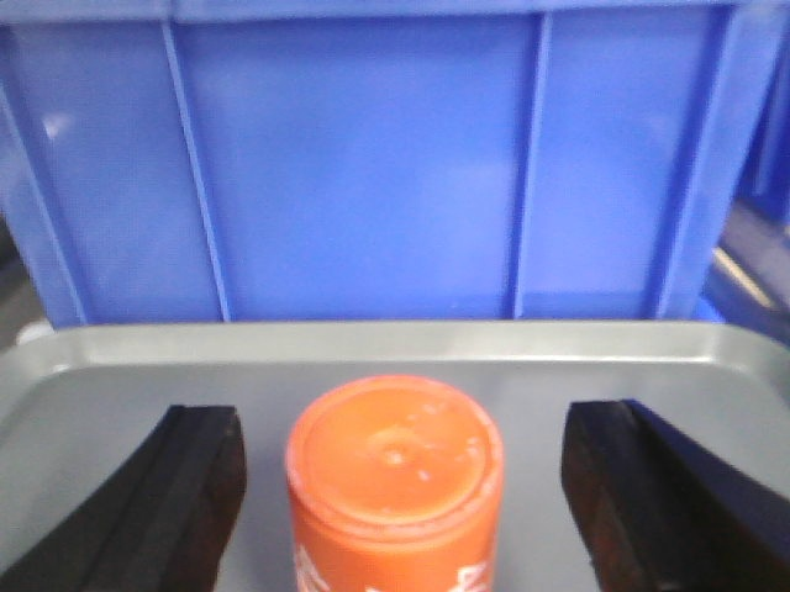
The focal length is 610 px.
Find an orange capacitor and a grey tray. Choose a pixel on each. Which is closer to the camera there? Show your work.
Orange capacitor: at (393, 456), depth: about 12.5 cm
Grey tray: at (87, 391), depth: about 27.0 cm
Depths: 12.5 < 27.0
Answer: orange capacitor
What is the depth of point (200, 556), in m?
0.085
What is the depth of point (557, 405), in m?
0.261
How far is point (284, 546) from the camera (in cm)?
20.3
